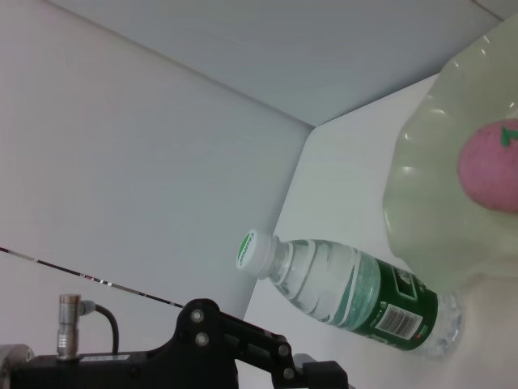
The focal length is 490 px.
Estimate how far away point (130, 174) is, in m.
0.755
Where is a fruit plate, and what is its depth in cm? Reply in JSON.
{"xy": [429, 203], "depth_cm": 42.5}
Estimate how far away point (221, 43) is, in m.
0.663
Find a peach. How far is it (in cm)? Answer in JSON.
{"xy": [489, 166], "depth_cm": 34.0}
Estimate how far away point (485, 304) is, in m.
0.366
